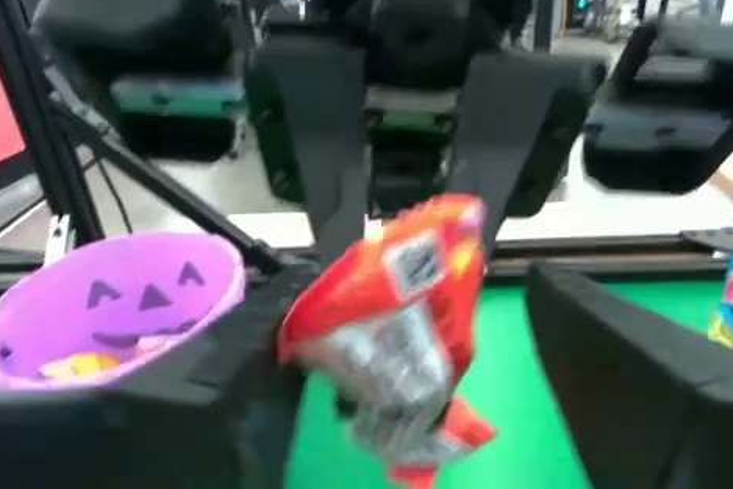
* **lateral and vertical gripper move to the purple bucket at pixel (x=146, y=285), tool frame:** Left 20.8 cm; down 16.7 cm
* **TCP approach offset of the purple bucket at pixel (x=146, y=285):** 29.5 cm
